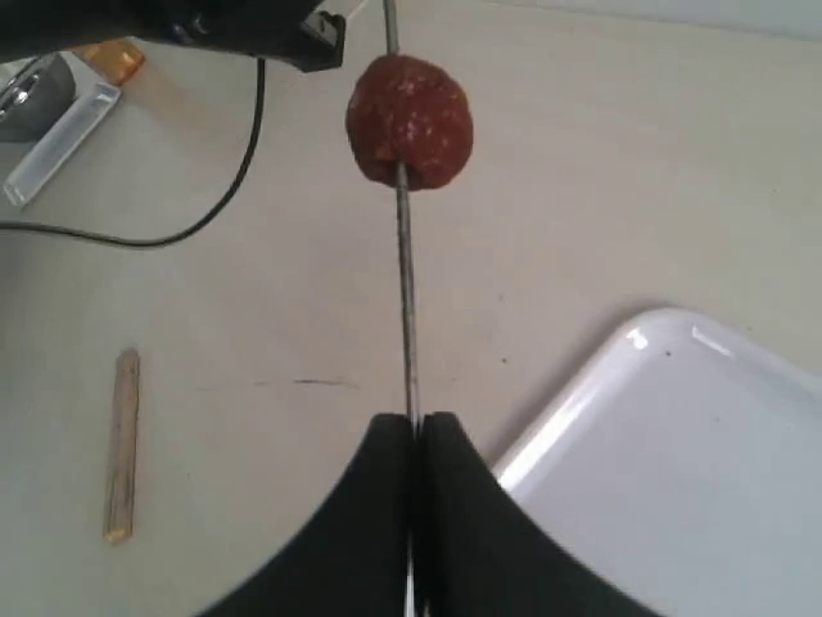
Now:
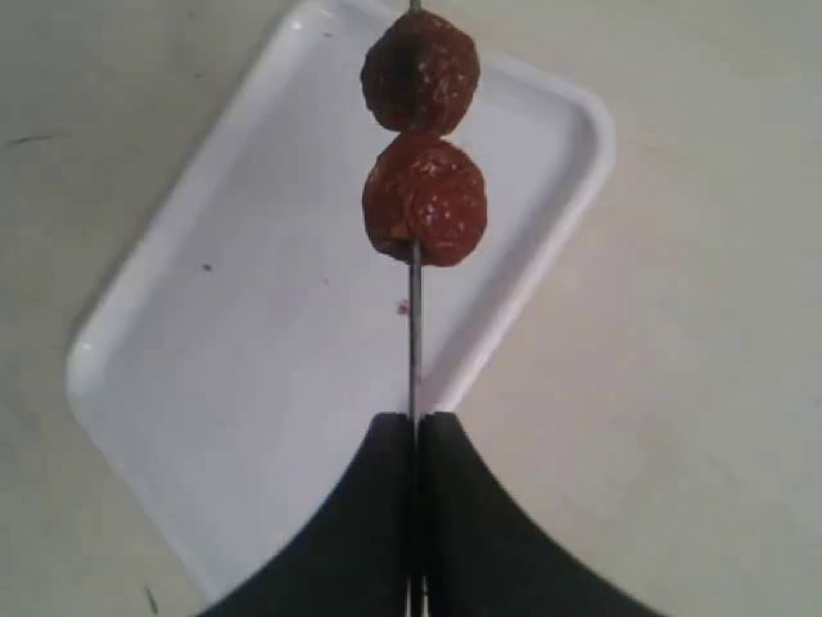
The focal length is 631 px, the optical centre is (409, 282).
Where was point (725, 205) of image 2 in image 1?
out of view
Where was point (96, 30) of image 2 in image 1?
[387, 283]
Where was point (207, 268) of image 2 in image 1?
hidden
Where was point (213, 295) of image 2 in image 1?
out of view
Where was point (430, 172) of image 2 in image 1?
moved
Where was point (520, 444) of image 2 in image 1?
out of view
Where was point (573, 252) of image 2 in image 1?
out of view
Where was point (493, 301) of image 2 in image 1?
out of view
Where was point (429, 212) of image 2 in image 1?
moved
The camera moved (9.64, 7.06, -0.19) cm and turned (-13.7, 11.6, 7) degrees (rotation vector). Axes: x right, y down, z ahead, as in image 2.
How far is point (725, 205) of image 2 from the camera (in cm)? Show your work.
Same point in image 1: out of view, so can't triangulate
Depth by eye ≈ 22.8 cm
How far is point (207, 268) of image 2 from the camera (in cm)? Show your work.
Same point in image 1: hidden, so can't triangulate
Depth by eye ≈ 32.4 cm
